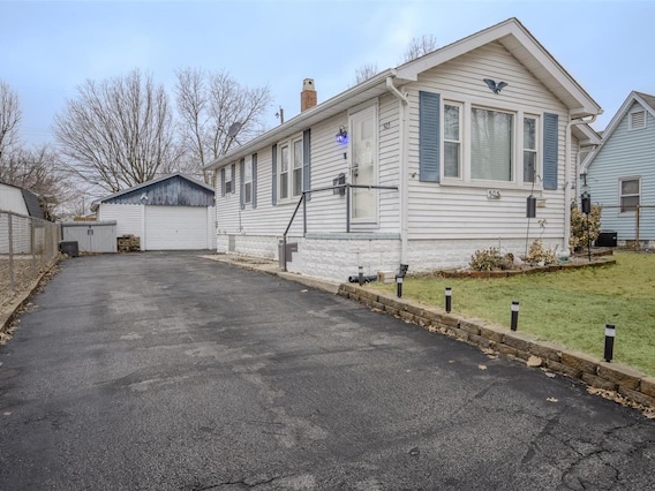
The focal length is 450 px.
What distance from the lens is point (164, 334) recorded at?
211 inches

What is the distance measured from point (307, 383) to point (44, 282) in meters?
8.87

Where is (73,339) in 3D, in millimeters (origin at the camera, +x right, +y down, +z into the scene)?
(-2907, 1075, 5241)

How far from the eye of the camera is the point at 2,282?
8365 millimetres

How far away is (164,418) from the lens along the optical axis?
3095 millimetres

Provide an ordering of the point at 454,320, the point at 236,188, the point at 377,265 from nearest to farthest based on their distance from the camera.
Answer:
the point at 454,320
the point at 377,265
the point at 236,188

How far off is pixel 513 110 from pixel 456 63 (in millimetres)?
1769

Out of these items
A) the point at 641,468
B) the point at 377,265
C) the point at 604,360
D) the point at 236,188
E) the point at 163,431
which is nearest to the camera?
the point at 641,468

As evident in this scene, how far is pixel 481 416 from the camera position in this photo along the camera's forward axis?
10.3ft

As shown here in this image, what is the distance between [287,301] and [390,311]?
1777 millimetres

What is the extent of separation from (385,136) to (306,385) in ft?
20.8

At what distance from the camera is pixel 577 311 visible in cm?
561

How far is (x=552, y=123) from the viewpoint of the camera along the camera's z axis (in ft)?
33.7

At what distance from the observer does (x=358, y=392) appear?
3.59 m

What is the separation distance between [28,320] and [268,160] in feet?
30.3

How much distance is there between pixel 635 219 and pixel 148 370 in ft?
60.1

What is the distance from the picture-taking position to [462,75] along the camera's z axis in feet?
30.0

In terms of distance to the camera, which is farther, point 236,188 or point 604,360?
point 236,188

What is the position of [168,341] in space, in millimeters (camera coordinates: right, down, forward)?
(-1754, 1066, 5055)

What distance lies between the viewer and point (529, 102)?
393 inches

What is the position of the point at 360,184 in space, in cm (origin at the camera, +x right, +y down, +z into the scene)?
(69, -126, 945)

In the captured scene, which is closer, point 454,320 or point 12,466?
point 12,466

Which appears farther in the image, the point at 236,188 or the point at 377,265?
the point at 236,188
